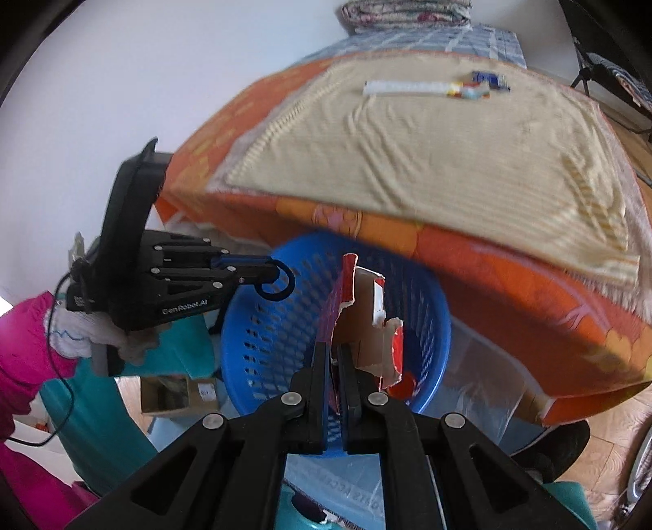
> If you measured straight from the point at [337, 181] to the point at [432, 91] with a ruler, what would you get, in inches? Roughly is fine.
9
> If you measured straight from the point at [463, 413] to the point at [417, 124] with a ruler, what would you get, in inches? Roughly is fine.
18
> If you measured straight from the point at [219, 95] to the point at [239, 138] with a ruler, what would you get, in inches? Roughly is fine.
24
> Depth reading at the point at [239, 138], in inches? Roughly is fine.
15
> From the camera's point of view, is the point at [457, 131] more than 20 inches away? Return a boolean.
False
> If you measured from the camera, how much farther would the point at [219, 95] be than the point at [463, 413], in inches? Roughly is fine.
14
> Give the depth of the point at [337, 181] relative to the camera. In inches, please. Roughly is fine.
10
